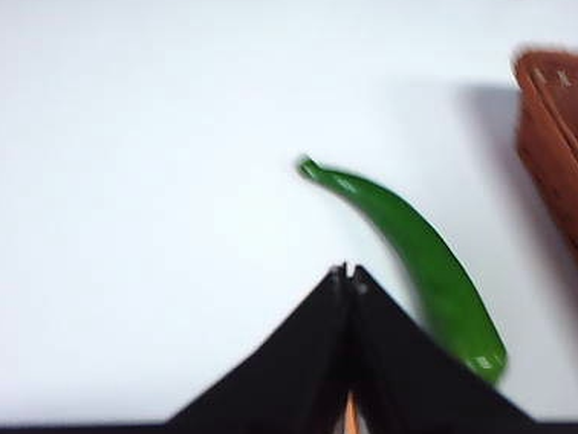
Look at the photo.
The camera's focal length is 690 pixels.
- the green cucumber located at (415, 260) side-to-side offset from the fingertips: Right 36 mm.
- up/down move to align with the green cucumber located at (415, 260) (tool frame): Down 116 mm.
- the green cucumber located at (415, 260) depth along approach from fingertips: 216 mm.
